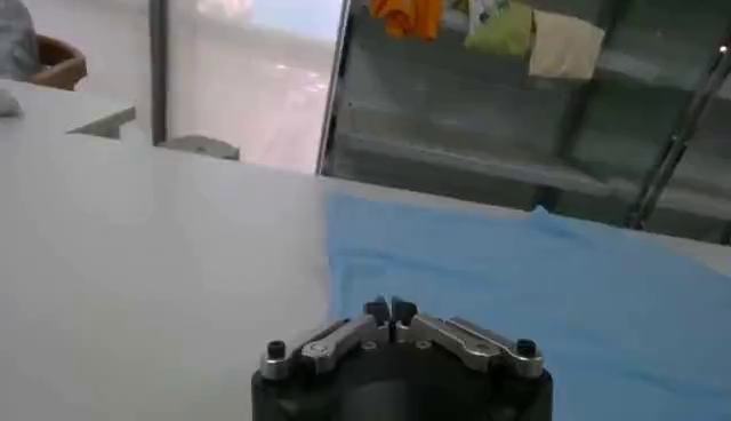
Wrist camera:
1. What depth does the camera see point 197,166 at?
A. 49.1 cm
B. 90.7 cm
A. 49.1 cm
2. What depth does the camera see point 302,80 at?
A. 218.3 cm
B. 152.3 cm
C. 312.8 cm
B. 152.3 cm
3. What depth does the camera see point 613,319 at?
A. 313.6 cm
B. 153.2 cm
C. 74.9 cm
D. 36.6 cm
D. 36.6 cm
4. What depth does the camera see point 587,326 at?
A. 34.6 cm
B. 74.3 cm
A. 34.6 cm
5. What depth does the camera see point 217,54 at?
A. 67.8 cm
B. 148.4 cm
B. 148.4 cm
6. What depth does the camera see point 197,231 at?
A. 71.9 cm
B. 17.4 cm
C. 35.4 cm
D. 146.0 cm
C. 35.4 cm
